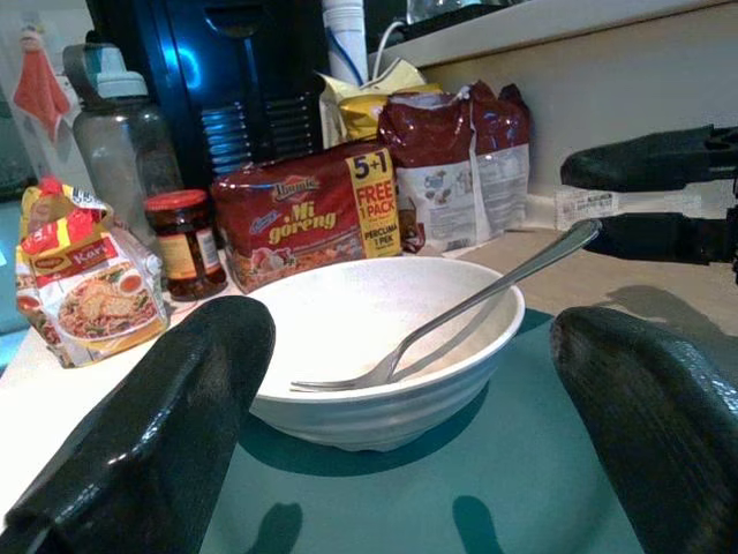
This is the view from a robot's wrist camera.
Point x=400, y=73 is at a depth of 0.64 metres.
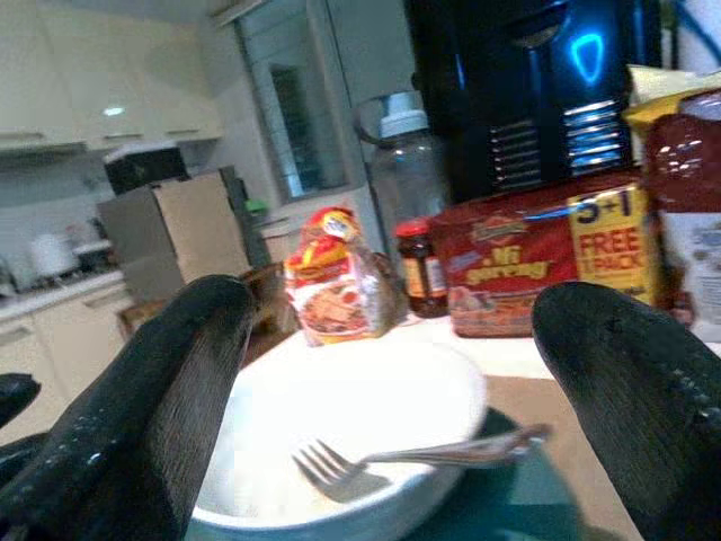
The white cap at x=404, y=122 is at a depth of 0.53 metres.
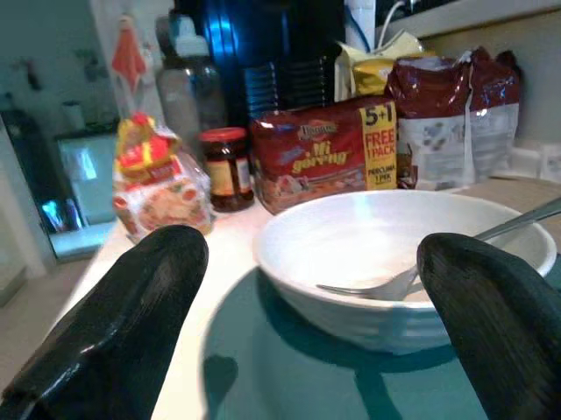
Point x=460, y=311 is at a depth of 0.08 metres.
